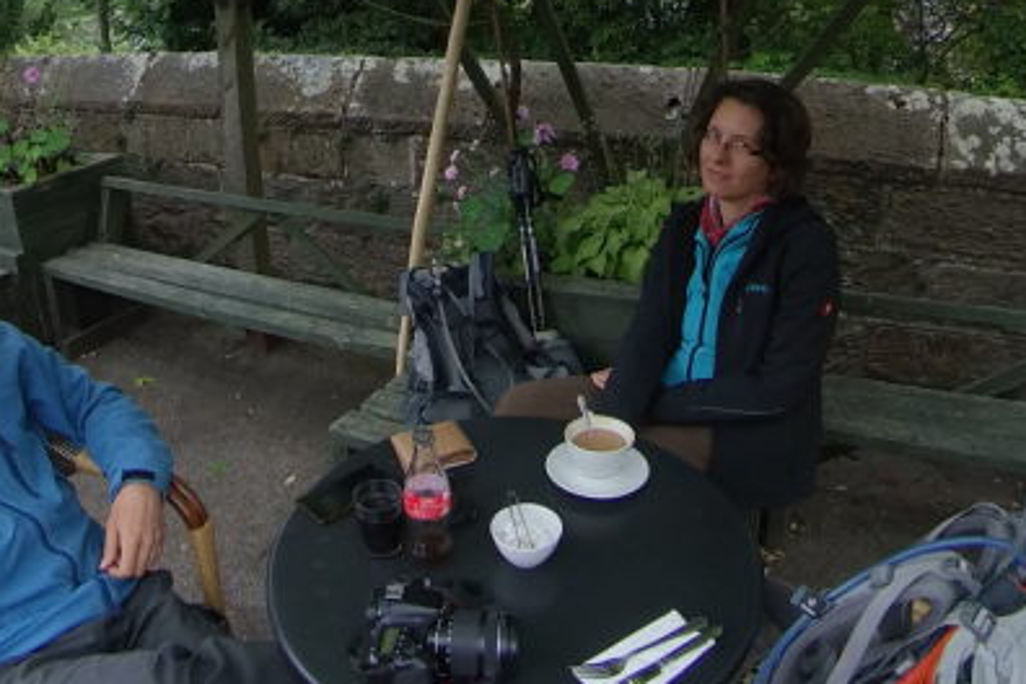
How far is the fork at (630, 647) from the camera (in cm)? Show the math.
Edges: (582, 681), (687, 620)
Actual size ~ 20.0 cm
Size in pixels = sqrt((687 - 582)**2 + (681 - 620)**2) = 121 px
Focal length ~ 1040 px
Depth = focal length * actual size / size in pixels = 1040 * 20.0 / 121 = 171.9 cm
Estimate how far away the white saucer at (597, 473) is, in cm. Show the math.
Edges: (544, 469), (650, 474)
Actual size ~ 21.8 cm
Size in pixels = sqrt((650 - 544)**2 + (474 - 469)**2) = 106 px
Depth = focal length * actual size / size in pixels = 1040 * 21.8 / 106 = 213.9 cm
